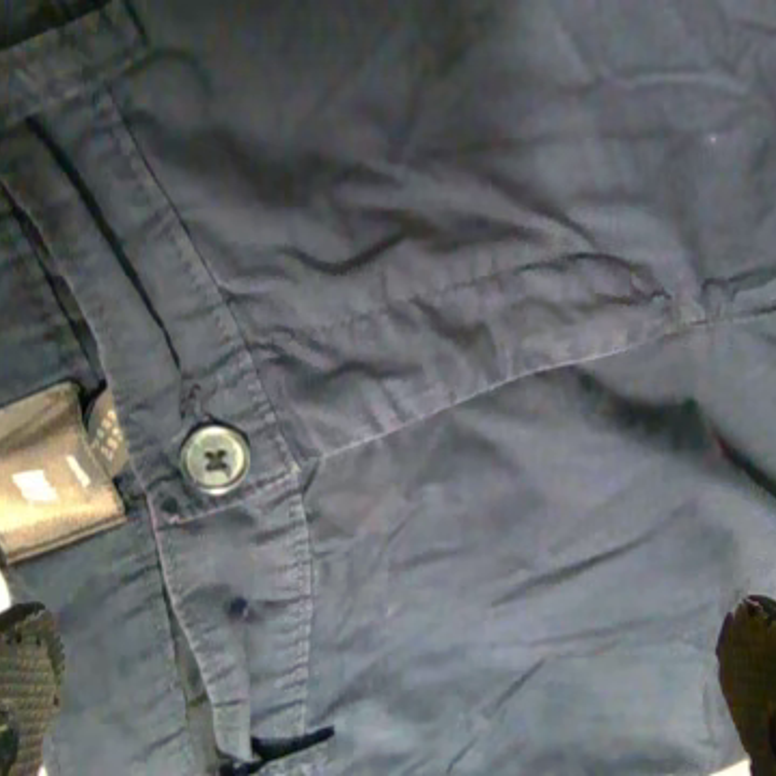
The horizontal offset in the image from the tool tip to the tag at pixel <31, 477> is three inches to the left.
The button at pixel <212, 449> sits four inches from the gripper's fingertips.
Along the gripper's pointing direction, the tag at pixel <31, 477> lies ahead of the fingertips by three inches.
